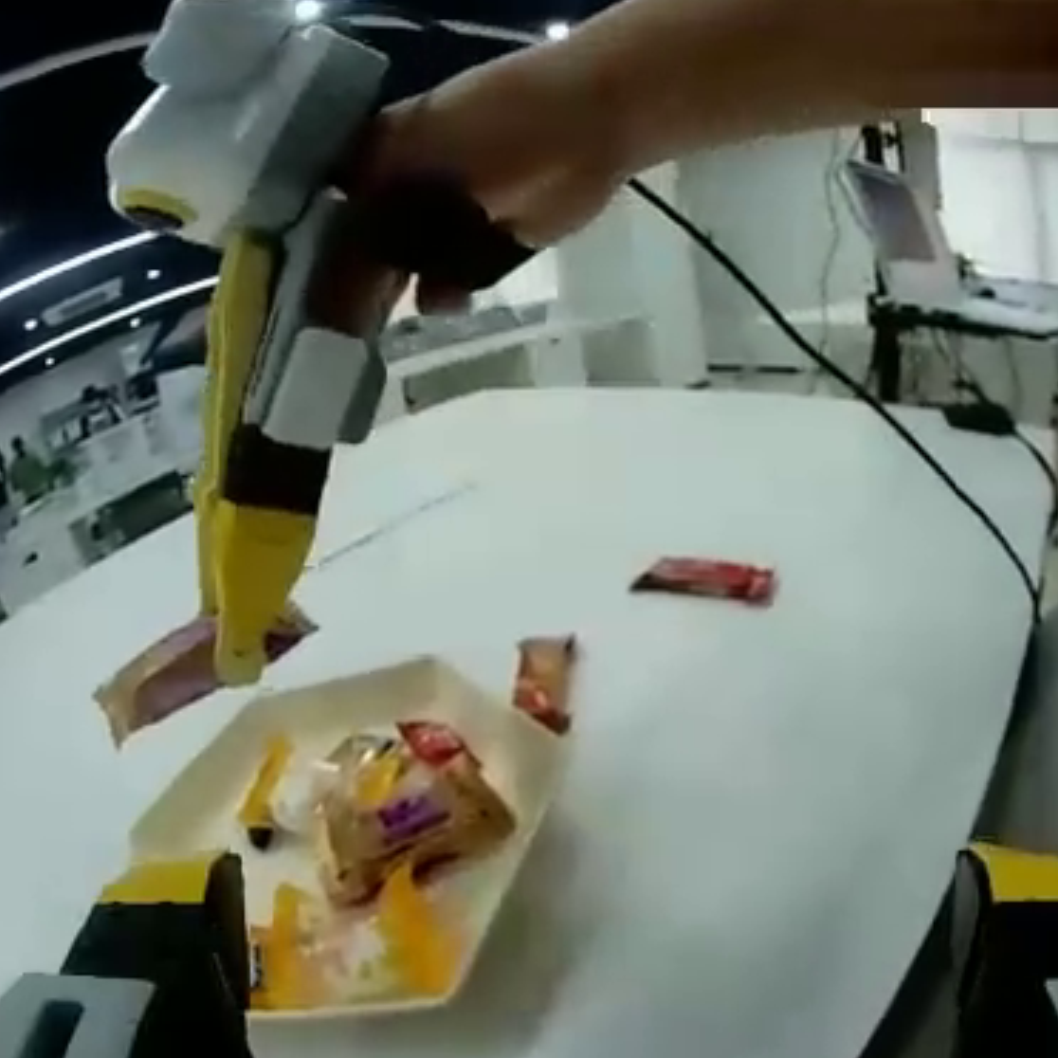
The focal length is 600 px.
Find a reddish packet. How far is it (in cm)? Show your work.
Pixel: (726, 581)
Opposite edges: (648, 571), (775, 587)
Apparent span = sqrt((775 - 648)^2 + (587 - 571)^2) = 128 px
Actual span ≈ 8.7 cm
Distance = focal length * actual span / apparent span = 600 * 8.7 / 128 = 40.8 cm
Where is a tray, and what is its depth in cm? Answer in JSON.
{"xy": [189, 817], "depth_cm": 24.4}
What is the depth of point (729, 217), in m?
4.151
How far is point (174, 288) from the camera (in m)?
4.372
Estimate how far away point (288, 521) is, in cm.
15.2
